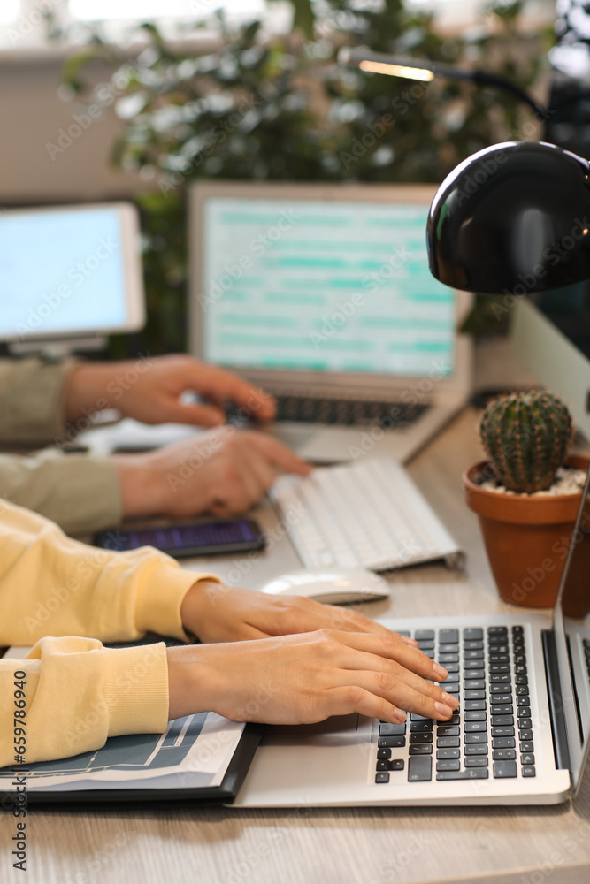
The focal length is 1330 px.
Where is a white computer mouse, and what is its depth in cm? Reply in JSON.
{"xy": [331, 585], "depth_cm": 107.8}
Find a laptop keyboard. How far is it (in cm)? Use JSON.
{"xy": [476, 718], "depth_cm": 93.1}
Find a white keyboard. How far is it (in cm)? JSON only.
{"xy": [362, 518], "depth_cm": 121.6}
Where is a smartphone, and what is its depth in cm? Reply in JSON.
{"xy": [189, 538], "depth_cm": 121.0}
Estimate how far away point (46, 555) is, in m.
1.087
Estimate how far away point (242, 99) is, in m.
1.758
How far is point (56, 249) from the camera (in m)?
1.540
